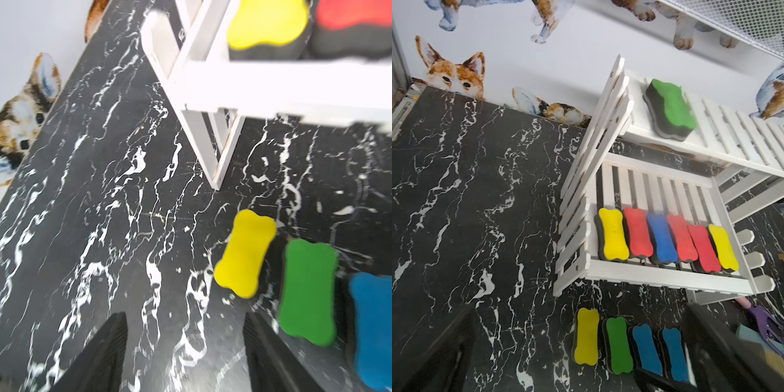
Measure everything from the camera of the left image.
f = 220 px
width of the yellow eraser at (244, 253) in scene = 4cm
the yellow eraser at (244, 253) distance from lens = 20cm
